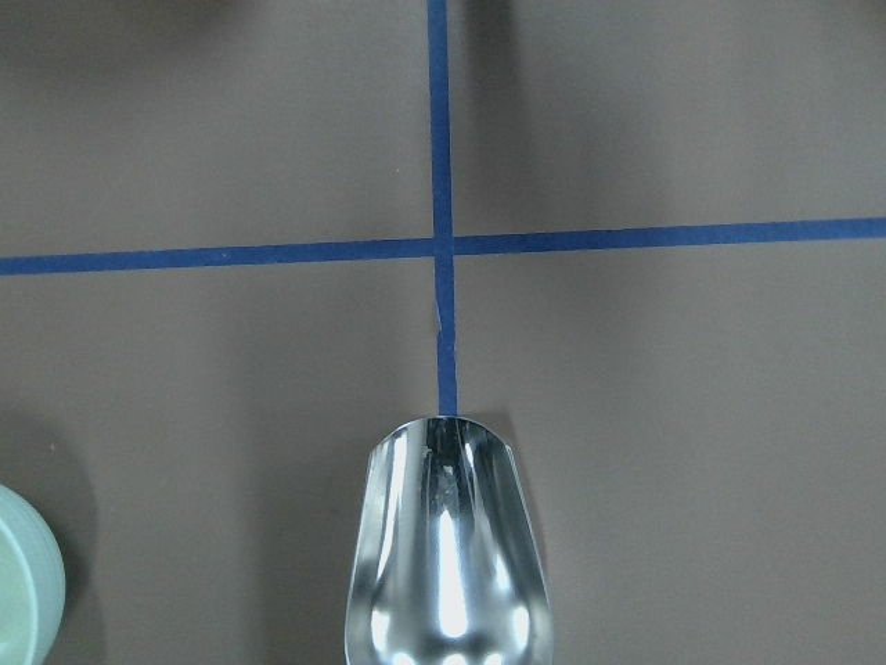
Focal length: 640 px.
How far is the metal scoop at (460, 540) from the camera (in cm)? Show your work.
Physical span ≈ 9.0 cm
Edges: (357, 540), (535, 540)
Apparent span = 535 - 357 = 178 px
Distance from the camera = focal length · physical span / apparent span = 640 · 9.0 / 178 = 32.4 cm
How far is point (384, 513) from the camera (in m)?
0.33
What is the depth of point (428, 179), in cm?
34.2
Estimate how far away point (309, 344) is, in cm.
34.8
